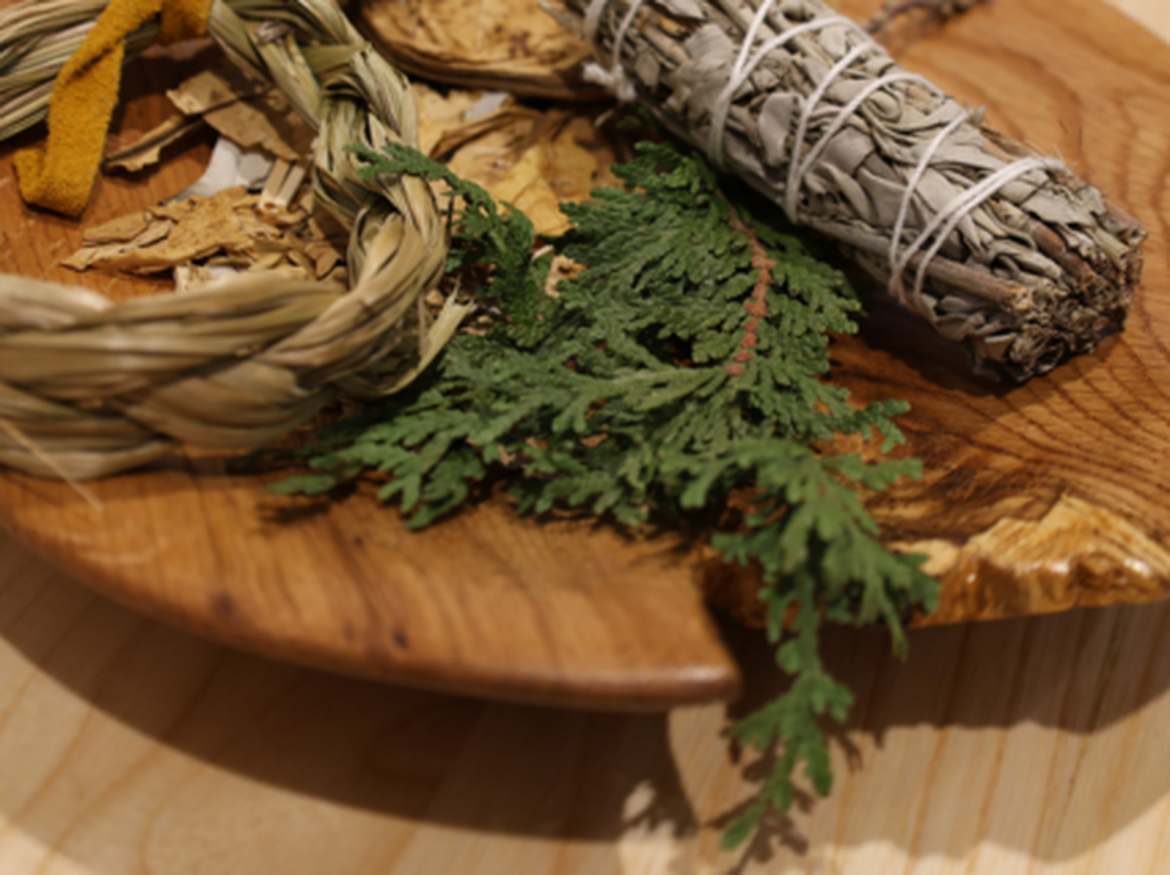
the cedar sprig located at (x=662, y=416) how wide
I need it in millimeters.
Probably around 81 millimeters.

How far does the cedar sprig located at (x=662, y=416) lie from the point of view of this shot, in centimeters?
I'd estimate 31.6 centimeters.

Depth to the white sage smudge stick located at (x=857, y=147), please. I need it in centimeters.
Roughly 33.4 centimeters.

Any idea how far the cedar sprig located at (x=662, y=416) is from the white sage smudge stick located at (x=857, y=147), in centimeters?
About 6.1 centimeters apart.

